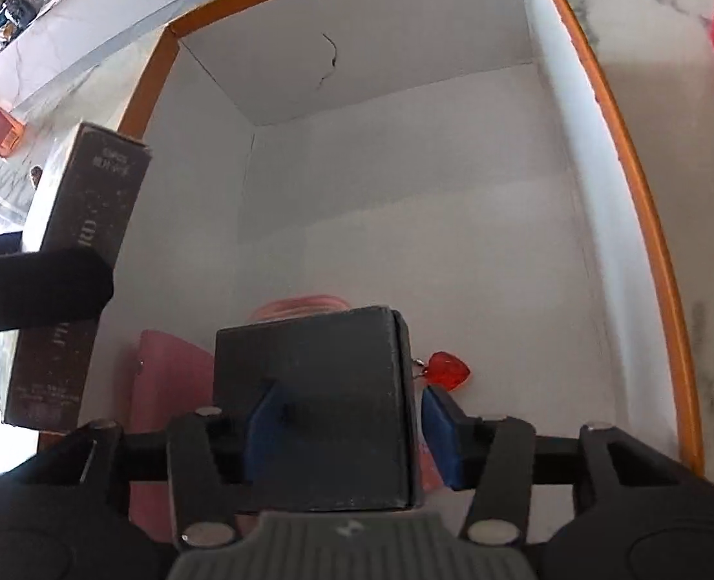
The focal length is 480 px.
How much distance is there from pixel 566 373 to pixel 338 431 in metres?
0.118

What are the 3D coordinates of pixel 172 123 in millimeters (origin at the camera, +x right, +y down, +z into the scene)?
(-100, -90, 239)

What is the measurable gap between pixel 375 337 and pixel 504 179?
15.2 centimetres

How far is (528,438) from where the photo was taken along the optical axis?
0.283 ft

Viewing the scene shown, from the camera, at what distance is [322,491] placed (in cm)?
12.1

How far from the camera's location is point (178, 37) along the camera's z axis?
0.242 metres

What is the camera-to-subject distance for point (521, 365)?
8.04 inches

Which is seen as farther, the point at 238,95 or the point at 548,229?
the point at 238,95

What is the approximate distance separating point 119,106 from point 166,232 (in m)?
0.333

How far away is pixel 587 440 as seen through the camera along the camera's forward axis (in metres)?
0.081

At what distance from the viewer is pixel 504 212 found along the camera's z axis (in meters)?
0.237

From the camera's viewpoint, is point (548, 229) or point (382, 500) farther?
point (548, 229)

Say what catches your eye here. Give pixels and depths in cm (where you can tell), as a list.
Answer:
- pink pouch [166,413]
- red heart charm [448,369]: 20.8 cm
- dark grey box [315,387]: 13.2 cm

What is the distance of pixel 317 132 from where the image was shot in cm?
30.7

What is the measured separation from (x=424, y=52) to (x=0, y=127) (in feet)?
2.151

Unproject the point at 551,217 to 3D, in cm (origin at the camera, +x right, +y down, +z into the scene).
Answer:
(9.6, -3.5, 22.5)

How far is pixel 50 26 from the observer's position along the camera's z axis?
1522 mm
